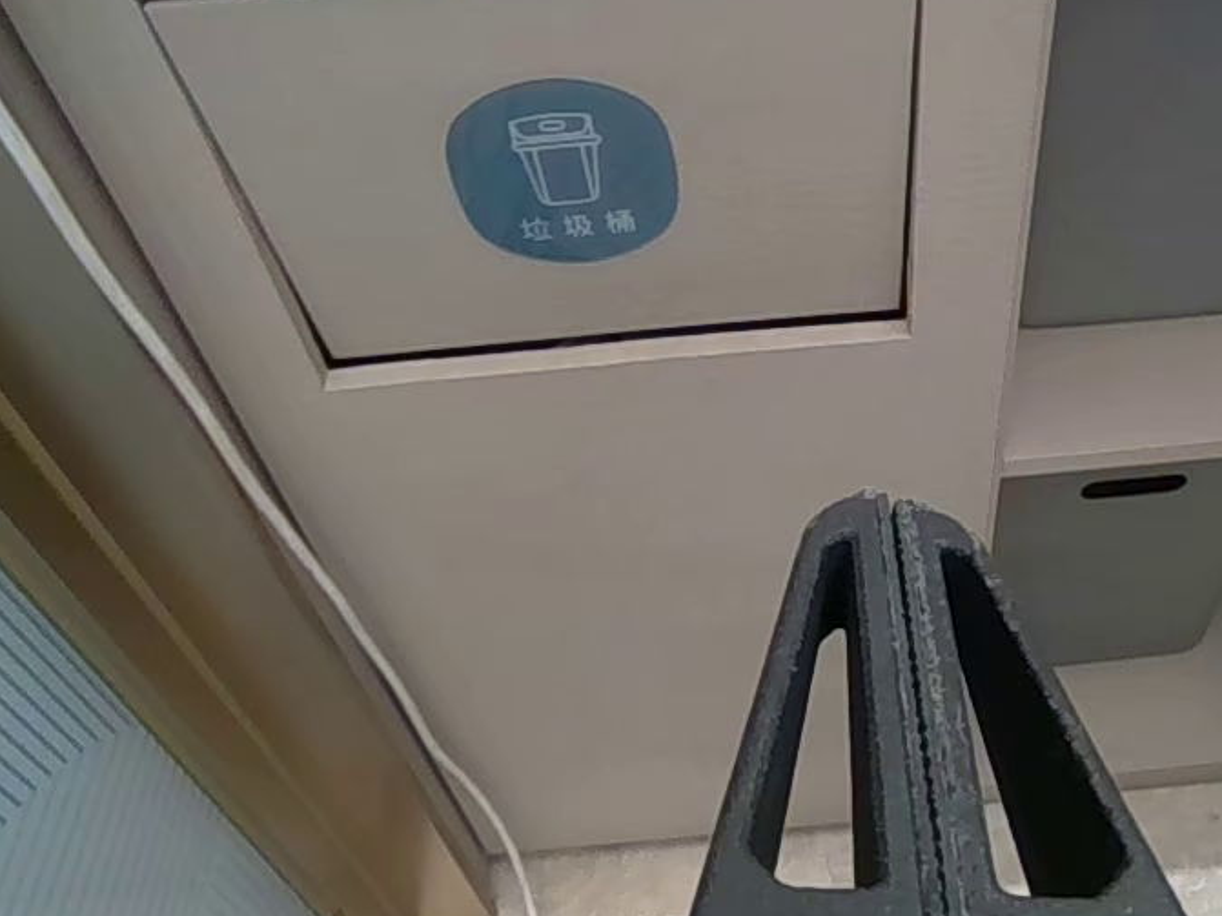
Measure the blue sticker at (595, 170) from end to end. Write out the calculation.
Physical size ≈ 9.9 cm
Edges: (448, 170), (676, 170)
Size in pixels = 676 - 448 = 228 px
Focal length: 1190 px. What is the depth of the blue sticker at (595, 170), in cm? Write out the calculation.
Distance from the camera = focal length × physical size / size in pixels = 1190 × 9.9 / 228 = 51.7 cm
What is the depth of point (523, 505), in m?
0.675
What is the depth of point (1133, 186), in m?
0.674
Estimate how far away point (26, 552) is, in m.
0.538
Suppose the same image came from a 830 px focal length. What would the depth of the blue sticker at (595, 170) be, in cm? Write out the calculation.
Distance from the camera = focal length × physical size / size in pixels = 830 × 9.9 / 228 = 36.0 cm
